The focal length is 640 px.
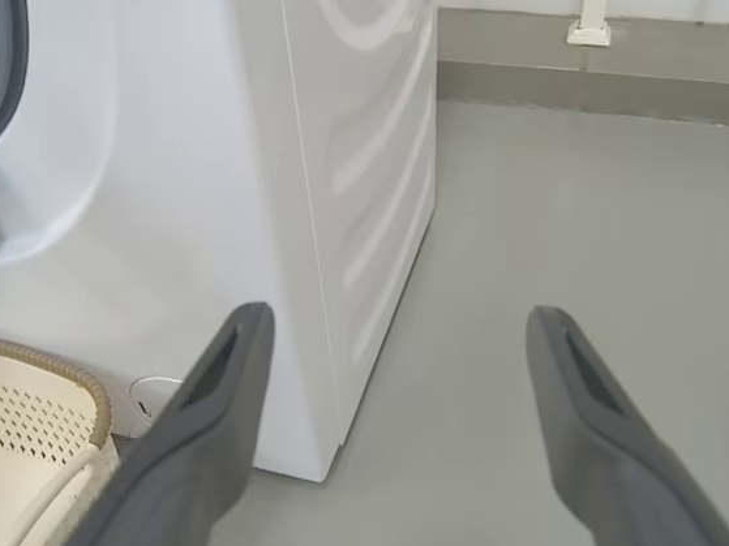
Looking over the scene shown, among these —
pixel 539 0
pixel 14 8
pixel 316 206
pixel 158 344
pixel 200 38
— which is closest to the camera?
pixel 200 38

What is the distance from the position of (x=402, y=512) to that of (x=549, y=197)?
454mm

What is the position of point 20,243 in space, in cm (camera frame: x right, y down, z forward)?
(-23.7, -2.1, 44.3)

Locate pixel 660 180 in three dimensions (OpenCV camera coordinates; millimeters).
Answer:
(387, -120, 812)

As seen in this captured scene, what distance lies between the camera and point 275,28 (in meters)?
0.31

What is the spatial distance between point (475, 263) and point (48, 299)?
0.44m

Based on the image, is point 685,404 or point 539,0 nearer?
point 685,404

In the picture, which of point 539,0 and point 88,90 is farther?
point 539,0

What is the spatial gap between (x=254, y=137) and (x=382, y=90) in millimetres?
202

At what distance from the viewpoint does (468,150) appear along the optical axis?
897mm

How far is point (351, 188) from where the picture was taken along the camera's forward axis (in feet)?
1.52

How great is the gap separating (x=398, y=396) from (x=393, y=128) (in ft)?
0.80

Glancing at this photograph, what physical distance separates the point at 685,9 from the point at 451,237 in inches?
25.84

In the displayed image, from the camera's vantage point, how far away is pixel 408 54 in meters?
0.55

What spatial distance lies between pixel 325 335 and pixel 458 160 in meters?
0.49

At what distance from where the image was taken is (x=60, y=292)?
45.2cm

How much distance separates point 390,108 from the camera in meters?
0.52

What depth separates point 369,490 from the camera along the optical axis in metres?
0.53

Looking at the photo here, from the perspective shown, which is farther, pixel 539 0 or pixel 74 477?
pixel 539 0

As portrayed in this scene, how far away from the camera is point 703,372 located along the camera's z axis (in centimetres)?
58.4

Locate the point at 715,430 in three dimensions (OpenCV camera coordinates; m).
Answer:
(0.295, 0.132, 0.537)

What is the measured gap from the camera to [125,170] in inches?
13.89

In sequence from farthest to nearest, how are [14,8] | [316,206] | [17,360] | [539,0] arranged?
[539,0] → [17,360] → [316,206] → [14,8]
